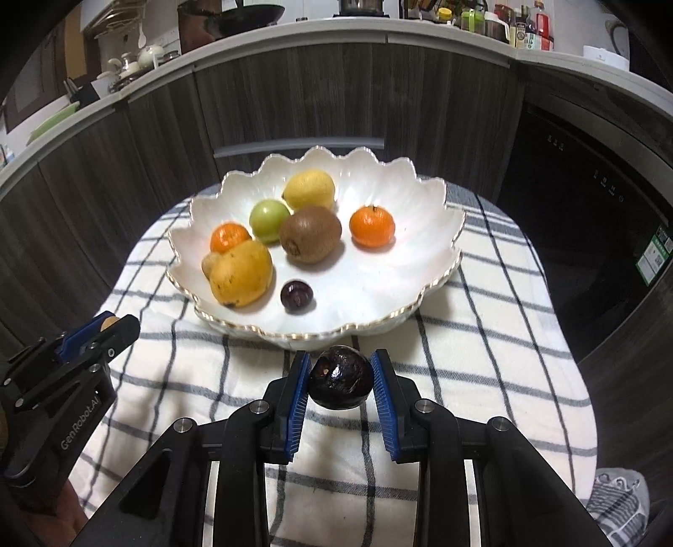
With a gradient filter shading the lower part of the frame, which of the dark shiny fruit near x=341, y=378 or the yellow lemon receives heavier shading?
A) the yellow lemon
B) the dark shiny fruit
B
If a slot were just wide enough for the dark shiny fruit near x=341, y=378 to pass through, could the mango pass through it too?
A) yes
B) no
B
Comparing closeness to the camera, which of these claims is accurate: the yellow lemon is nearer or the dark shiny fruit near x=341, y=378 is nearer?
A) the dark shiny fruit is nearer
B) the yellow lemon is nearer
A
